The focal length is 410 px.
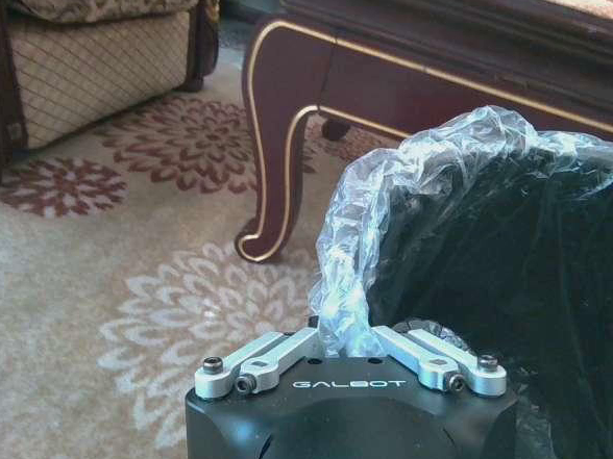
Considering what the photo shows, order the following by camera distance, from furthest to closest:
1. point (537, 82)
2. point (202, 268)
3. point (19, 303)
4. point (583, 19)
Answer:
point (202, 268)
point (19, 303)
point (537, 82)
point (583, 19)

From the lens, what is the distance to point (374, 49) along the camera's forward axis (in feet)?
1.726

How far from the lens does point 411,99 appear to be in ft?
1.789

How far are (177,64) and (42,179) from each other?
0.582 m

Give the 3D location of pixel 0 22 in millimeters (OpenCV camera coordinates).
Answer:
(-477, -324, 644)

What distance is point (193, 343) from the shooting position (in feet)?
1.942

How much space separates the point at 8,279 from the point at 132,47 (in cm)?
63.7

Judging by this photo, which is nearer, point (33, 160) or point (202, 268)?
point (202, 268)

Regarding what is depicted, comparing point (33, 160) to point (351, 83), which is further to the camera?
point (33, 160)

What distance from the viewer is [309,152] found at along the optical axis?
48.09 inches

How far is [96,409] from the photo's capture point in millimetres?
486

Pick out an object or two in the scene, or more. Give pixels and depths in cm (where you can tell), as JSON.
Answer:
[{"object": "crinkly clear liner", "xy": [416, 181]}, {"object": "curved table leg", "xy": [276, 149], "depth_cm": 64.3}]

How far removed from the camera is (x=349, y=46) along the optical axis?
533 millimetres

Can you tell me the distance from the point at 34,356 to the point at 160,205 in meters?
0.384

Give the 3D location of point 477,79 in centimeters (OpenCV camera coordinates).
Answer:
(21.6, -19.0, 51.1)

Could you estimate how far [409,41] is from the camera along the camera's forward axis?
20.03 inches

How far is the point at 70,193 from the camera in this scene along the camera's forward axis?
2.641ft

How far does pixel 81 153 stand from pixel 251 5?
197.4cm
